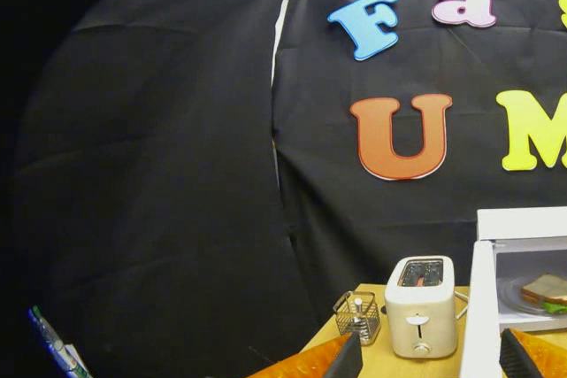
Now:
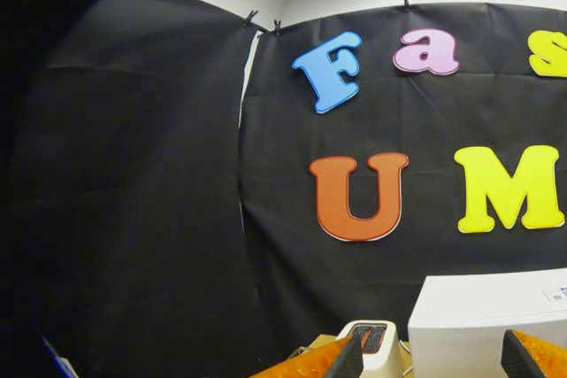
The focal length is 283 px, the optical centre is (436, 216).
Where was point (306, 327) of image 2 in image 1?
[345, 274]
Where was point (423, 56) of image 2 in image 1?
[460, 10]
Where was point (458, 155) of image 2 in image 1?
[500, 97]
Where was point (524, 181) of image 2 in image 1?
[563, 124]
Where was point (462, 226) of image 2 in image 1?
[505, 163]
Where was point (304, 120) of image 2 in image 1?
[342, 67]
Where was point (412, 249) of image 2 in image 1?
[456, 187]
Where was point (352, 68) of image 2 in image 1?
[390, 20]
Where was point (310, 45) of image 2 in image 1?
[344, 1]
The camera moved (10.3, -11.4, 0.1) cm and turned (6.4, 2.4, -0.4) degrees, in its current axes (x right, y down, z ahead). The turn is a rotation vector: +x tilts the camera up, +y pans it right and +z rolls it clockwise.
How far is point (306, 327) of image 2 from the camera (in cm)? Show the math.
In image 1: (345, 274)
Lens distortion: too large to triangulate
Estimated depth ≈ 84.2 cm
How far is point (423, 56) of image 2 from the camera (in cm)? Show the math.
In image 1: (460, 10)
Lens distortion: too large to triangulate
Estimated depth ≈ 85.2 cm
